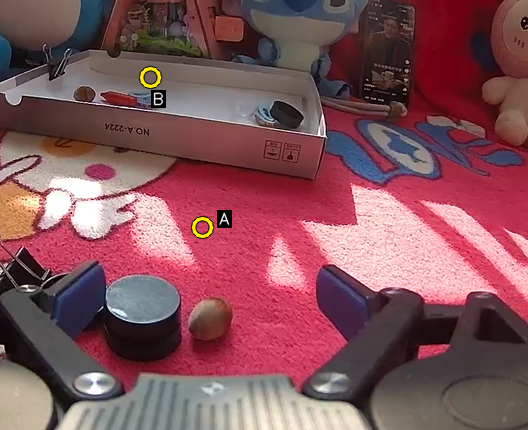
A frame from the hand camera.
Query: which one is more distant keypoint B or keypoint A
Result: Looks like keypoint B.
